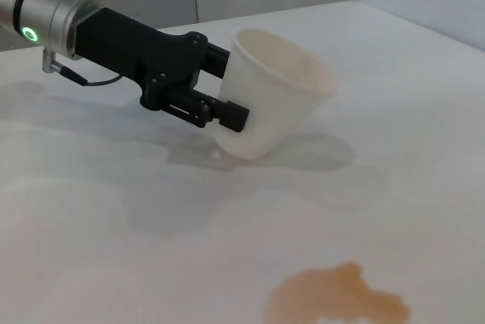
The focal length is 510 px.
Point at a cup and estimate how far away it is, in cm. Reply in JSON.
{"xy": [274, 78], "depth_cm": 35.7}
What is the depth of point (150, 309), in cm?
28.9
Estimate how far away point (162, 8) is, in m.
2.080
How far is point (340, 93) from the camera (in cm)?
53.0
